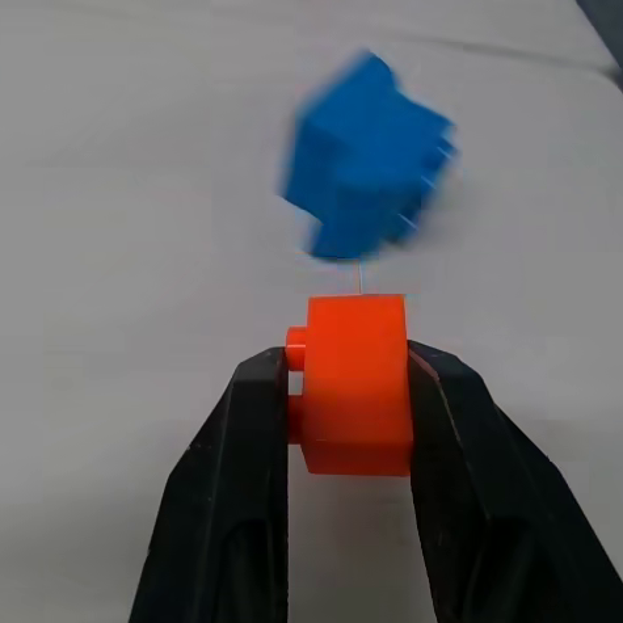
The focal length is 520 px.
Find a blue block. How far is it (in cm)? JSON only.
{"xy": [371, 151], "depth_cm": 15.1}
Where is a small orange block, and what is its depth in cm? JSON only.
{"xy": [352, 413], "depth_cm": 8.4}
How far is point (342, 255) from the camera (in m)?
0.163
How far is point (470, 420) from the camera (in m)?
0.069
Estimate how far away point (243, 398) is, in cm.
7.4
